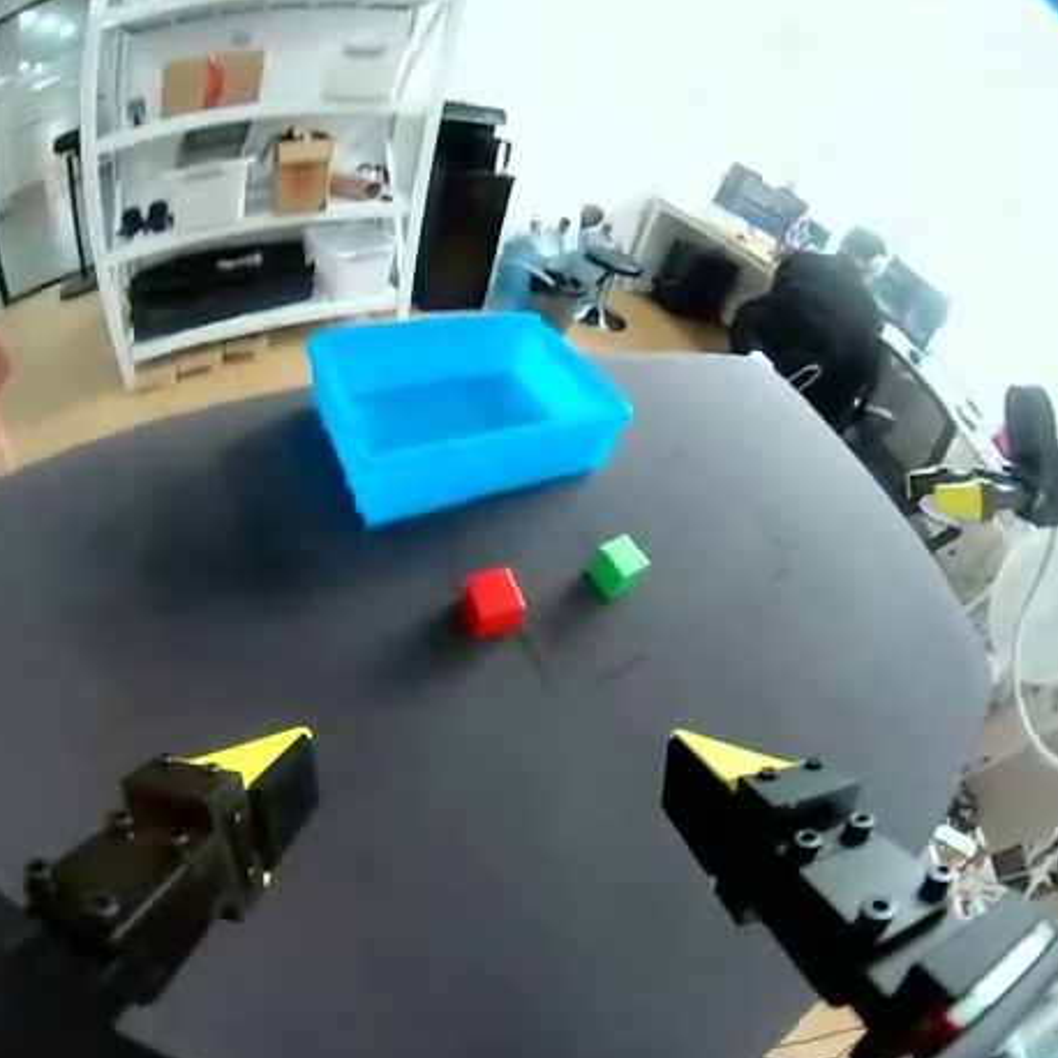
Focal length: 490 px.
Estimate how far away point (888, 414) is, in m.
1.27
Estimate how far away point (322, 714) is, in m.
0.26
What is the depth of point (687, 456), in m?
0.48
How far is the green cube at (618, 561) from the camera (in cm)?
35.9
